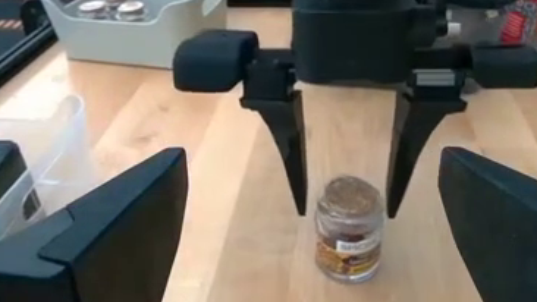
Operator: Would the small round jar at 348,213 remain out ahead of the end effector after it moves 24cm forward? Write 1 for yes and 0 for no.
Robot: 0
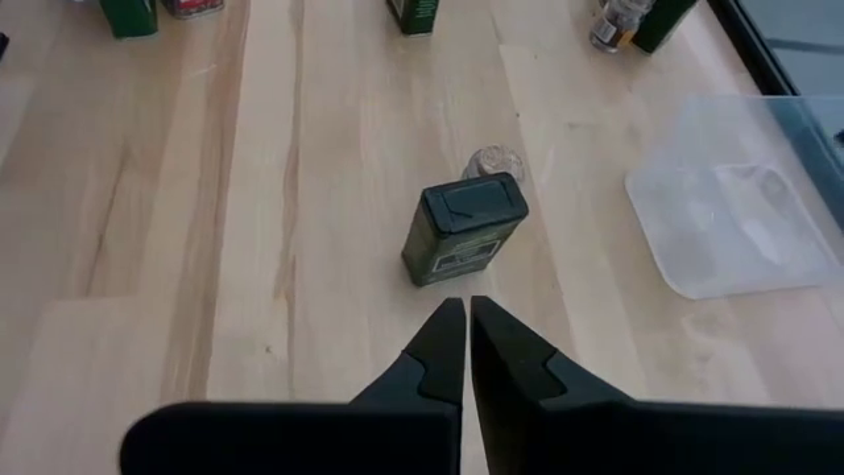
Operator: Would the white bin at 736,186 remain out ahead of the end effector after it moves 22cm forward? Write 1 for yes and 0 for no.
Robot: 1
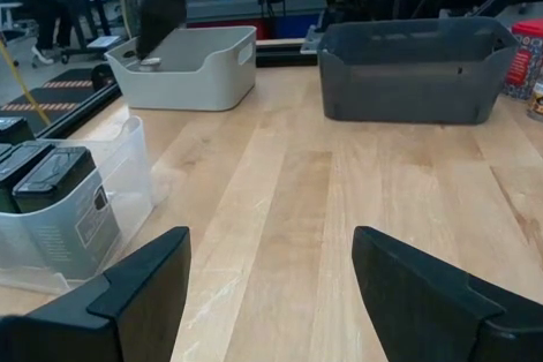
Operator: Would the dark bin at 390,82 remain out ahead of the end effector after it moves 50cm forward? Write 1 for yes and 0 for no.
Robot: 0
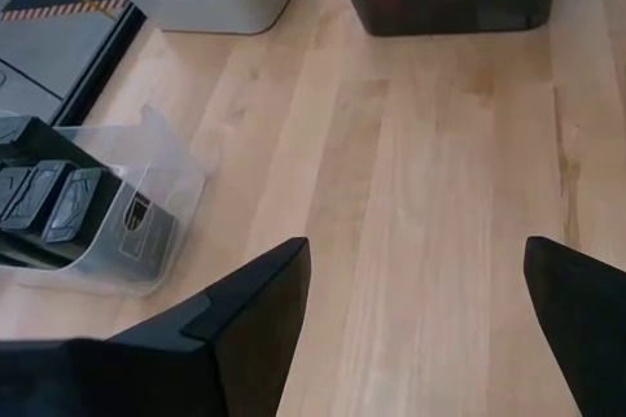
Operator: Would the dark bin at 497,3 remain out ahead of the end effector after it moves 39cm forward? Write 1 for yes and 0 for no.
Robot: 0
